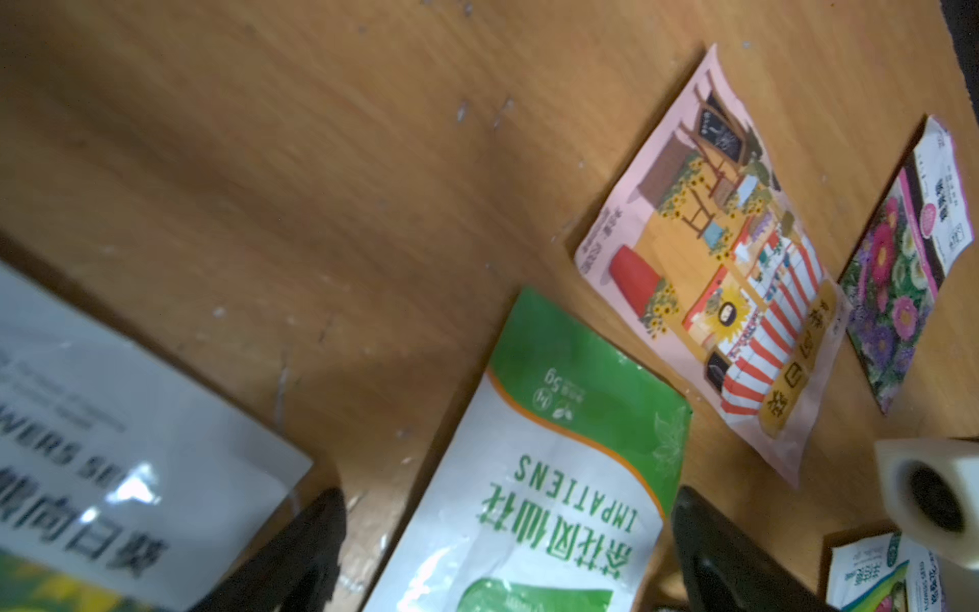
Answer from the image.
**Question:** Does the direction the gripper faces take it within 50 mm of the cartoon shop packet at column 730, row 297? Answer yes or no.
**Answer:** No.

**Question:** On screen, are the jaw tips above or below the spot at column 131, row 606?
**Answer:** Above.

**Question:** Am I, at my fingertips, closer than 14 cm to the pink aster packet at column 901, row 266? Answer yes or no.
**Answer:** No.

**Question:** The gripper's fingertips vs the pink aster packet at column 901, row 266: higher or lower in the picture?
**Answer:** Lower.

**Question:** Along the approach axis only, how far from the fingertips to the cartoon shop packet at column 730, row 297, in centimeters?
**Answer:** 9 cm.

